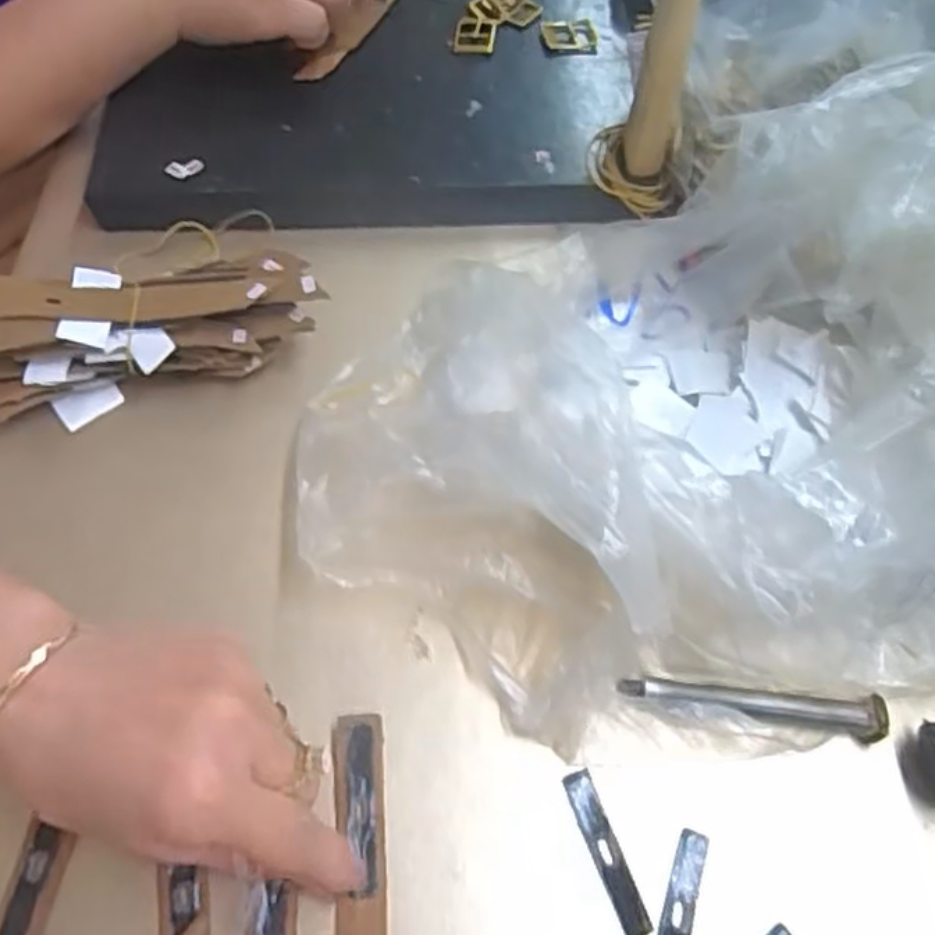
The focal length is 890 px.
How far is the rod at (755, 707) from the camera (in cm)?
33.1
